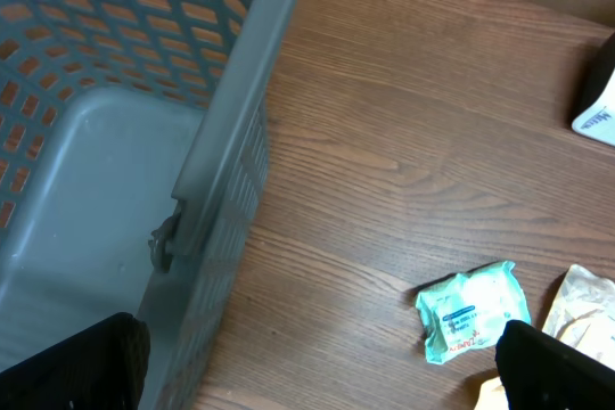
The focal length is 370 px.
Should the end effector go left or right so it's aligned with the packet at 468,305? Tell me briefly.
I'm going with right.
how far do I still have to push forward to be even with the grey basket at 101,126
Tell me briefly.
Approximately 0.326 m.
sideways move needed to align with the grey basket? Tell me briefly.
Approximately 0.237 m to the left.
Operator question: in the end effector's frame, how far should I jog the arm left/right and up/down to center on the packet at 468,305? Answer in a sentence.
It's 0.149 m to the right and 0.178 m down in the gripper's frame.
